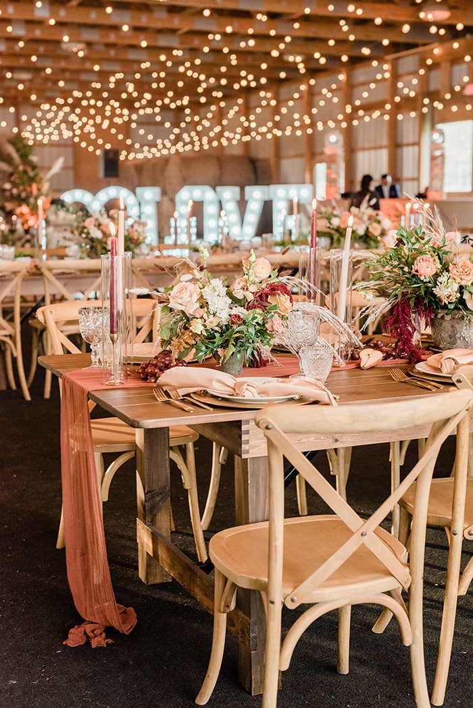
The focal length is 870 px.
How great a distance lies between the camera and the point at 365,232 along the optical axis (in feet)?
19.9

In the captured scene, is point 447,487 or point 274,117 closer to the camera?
point 447,487

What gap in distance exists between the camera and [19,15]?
9.93m

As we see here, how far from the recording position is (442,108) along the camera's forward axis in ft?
40.5

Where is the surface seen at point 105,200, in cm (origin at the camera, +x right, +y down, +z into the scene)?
(-167, -197, 1105)

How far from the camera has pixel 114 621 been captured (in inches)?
98.2

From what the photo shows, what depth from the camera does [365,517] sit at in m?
3.44

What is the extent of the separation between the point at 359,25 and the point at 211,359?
34.1 ft

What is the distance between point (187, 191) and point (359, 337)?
7.82m

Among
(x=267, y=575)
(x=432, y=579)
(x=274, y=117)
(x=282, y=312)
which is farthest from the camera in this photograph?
(x=274, y=117)

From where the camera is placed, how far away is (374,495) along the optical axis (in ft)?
12.2

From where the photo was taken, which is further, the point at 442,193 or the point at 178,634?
the point at 442,193

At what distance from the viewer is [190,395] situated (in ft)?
7.40

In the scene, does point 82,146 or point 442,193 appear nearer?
point 442,193

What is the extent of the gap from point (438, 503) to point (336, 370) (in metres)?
0.55

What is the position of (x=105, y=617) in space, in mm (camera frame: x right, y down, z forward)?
(-381, 764, 2510)

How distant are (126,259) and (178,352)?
30cm

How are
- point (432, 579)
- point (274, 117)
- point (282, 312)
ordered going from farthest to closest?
point (274, 117), point (432, 579), point (282, 312)

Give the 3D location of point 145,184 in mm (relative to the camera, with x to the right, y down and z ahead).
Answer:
(-1874, -3497, 17859)

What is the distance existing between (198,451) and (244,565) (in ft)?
8.41

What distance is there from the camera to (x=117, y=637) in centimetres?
251

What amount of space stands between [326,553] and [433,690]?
1.67 ft

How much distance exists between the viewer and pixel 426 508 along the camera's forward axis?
1.97m
